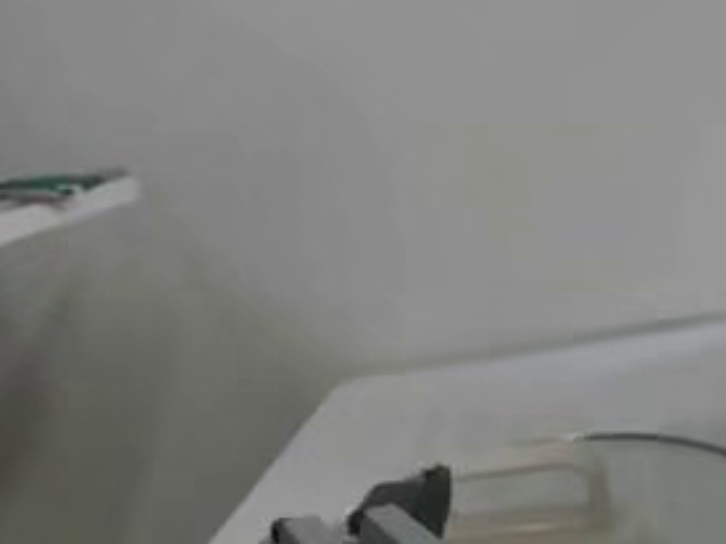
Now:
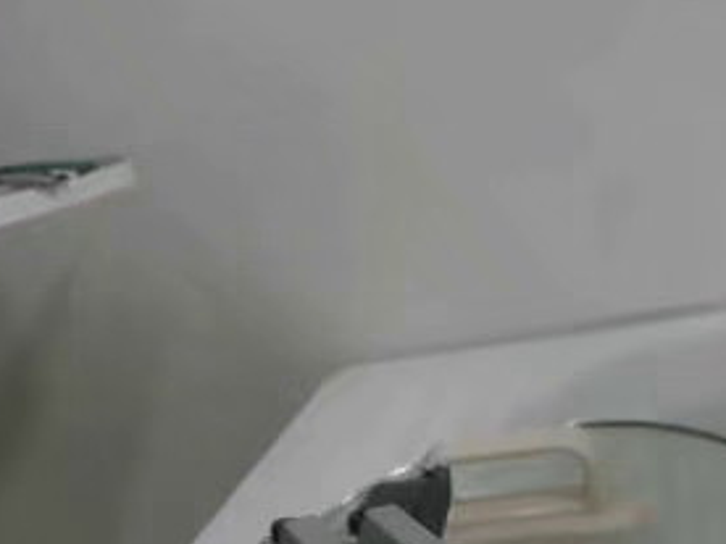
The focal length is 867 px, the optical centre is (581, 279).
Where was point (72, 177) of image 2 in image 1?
[78, 192]
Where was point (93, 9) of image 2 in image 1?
[98, 22]
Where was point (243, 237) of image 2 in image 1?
[247, 249]
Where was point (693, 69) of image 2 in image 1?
[695, 81]
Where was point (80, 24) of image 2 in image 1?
[85, 38]
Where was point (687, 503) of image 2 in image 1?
[692, 516]
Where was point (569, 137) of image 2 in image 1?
[572, 149]
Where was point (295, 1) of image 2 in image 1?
[299, 14]
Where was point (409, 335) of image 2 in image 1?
[412, 345]
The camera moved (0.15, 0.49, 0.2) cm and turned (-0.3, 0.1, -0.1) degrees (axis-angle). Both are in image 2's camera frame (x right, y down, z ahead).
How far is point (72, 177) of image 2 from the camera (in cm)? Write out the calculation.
Same point in image 1: (78, 192)
Lens distortion: small
Corrected for the turn = (78, 192) rotated by (0.3, -0.1, 0.1) degrees = (76, 186)
Parallax in y = 186 - 177 = 9 px, too small to triangulate
Depth by eye ≈ 54.4 cm
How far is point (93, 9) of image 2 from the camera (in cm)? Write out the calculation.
Same point in image 1: (98, 22)
Lens distortion: small
Corrected for the turn = (98, 22) rotated by (0.3, -0.1, 0.1) degrees = (96, 16)
Parallax in y = 16 - 9 = 7 px, too small to triangulate
Depth by eye ≈ 69.1 cm
